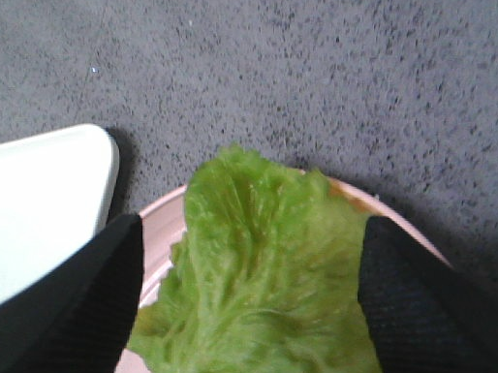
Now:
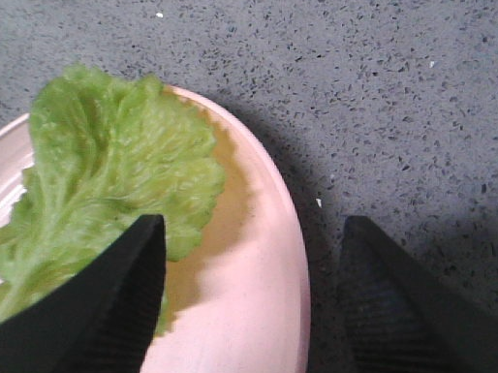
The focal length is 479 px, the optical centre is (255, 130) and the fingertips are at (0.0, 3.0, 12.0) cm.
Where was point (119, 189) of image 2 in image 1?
[280, 300]
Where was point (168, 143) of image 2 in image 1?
[336, 254]
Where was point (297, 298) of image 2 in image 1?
out of view
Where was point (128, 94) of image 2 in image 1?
[286, 181]
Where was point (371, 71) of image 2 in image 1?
out of view
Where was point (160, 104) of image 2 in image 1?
[328, 207]
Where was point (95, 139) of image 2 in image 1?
[250, 231]
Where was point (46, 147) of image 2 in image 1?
[203, 238]
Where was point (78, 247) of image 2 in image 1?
[242, 370]
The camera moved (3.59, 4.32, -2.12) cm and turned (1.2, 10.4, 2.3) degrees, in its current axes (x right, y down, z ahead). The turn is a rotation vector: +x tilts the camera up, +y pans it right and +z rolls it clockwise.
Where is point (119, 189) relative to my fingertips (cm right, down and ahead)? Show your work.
In image 1: (280, 300)
Lens distortion: small
Corrected for the turn = (280, 300) rotated by (-1.2, -10.4, -2.3) degrees = (200, 313)
Disparity in y = 313 - 189 = 124 px
Pixels from centre = 313 - 130 = 183 px
Depth = (focal length * move down - pixels from centre * move ahead) / disparity = (479 * 4.32 - 183 * (-2.12)) / 124 = (2069.28 - (-387.96)) / 124 = 2457.24 / 124 = 19.8 cm
Right of the camera = (x - centre x) * depth / focal length = (119 - 255) * 19.8 / 479 = -5.6 cm
Down from the camera = (y - centre y) * depth / focal length = (189 - 130) * 19.8 / 479 = 2.4 cm
Offset = (right, down, depth) - fingertips = (-5.6, 2.4, 19.8) - (0.0, 3.0, 12.0) = (-5.6, -0.6, 7.8) cm
Would closing now pinch that exact spot? no
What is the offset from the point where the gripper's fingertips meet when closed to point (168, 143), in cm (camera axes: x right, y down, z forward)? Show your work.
In image 1: (336, 254)
Lens distortion: small
Corrected for the turn = (336, 254) rotated by (-1.2, -10.4, -2.3) degrees = (254, 261)
Disparity in y = 261 - 143 = 118 px
Pixels from centre = 261 - 130 = 131 px
Depth = (focal length * move down - pixels from centre * move ahead) / disparity = (479 * 4.32 - 131 * (-2.12)) / 118 = (2069.28 - (-277.72)) / 118 = 2347 / 118 = 19.9 cm
Right of the camera = (x - centre x) * depth / focal length = (168 - 255) * 19.9 / 479 = -3.6 cm
Down from the camera = (y - centre y) * depth / focal length = (143 - 130) * 19.9 / 479 = 0.5 cm
Offset = (right, down, depth) - fingertips = (-3.6, 0.5, 19.9) - (0.0, 3.0, 12.0) = (-3.6, -2.5, 7.9) cm
Would closing now pinch that exact spot? no
